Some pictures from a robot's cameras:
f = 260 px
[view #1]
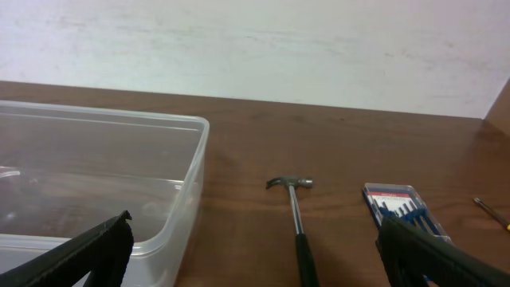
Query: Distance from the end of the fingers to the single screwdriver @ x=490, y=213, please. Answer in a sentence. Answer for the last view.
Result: Measured at the fingertips, my distance to the single screwdriver @ x=490, y=213 is 41.8 centimetres.
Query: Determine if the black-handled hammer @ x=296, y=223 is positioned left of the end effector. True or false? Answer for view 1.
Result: False
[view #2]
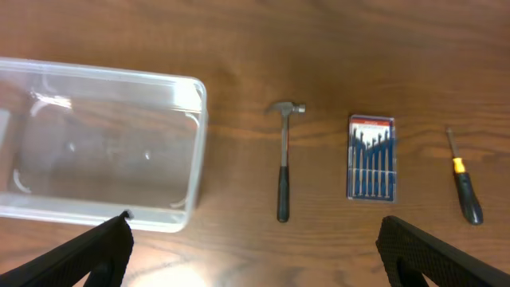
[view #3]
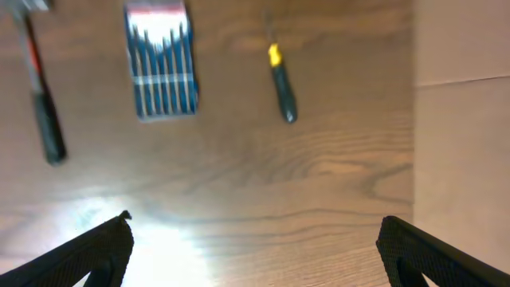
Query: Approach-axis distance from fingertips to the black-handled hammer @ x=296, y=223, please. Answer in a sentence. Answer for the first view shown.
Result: Looking down the gripper's axis, the fingertips are behind the black-handled hammer @ x=296, y=223 by 17.1 centimetres.
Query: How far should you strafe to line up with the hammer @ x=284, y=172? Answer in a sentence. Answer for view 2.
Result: The side-to-side move that centers the gripper on the hammer @ x=284, y=172 is 4.6 centimetres right.
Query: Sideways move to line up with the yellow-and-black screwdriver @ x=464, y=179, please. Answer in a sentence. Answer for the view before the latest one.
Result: I need to move sideways to line up with the yellow-and-black screwdriver @ x=464, y=179, and the move is 32.1 centimetres right.
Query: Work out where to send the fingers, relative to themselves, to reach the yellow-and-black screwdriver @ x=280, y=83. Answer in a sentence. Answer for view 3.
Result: Expressed in the hand's own frame, the displacement to the yellow-and-black screwdriver @ x=280, y=83 is 3.4 centimetres right, 0.3 centimetres up and 25.9 centimetres forward.
